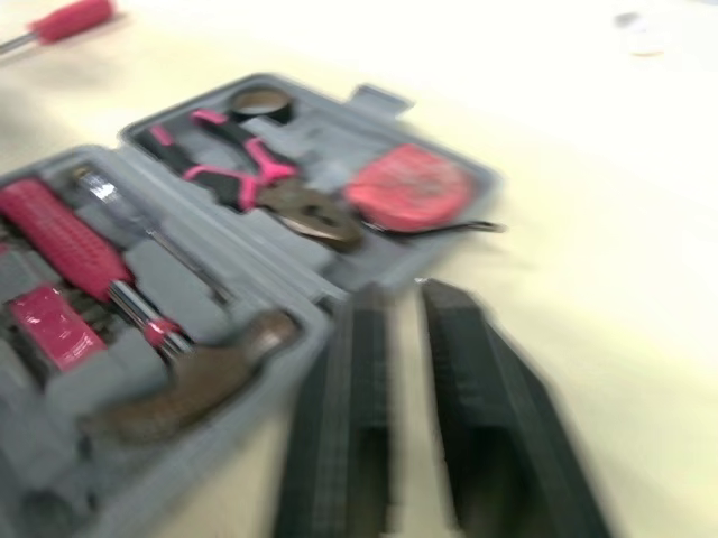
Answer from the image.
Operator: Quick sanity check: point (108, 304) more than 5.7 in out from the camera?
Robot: yes
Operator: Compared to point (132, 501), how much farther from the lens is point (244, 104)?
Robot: approx. 6.3 in
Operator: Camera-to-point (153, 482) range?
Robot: approx. 5.1 in
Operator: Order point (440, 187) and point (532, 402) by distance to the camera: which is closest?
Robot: point (532, 402)
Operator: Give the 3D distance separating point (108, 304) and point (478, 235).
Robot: approx. 6.8 in
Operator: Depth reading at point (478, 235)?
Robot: approx. 8.7 in
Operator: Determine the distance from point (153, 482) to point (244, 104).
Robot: approx. 9.1 in
